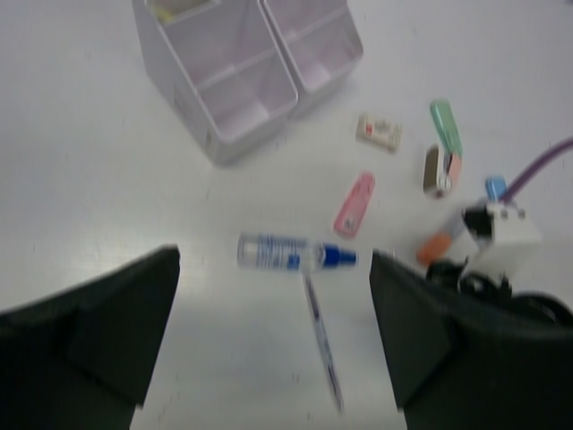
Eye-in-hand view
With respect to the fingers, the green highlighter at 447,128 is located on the right.
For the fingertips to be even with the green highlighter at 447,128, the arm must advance 13 inches.
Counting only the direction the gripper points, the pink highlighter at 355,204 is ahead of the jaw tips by 8 inches.
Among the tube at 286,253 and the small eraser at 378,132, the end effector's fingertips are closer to the tube.
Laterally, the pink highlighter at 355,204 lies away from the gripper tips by 3 inches right.
